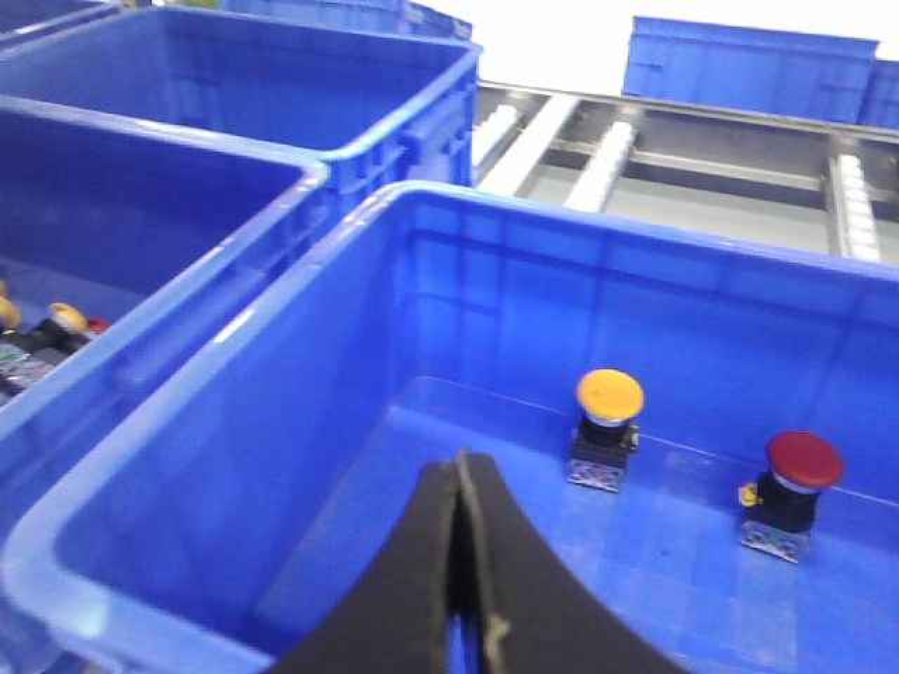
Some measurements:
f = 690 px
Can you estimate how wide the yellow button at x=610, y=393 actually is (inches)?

Approximately 1.5 in.

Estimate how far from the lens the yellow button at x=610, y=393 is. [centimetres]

Approximately 41.2 cm.

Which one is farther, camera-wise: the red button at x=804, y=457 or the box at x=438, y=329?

The box.

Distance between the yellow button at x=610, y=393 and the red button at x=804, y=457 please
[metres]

Approximately 0.107 m.

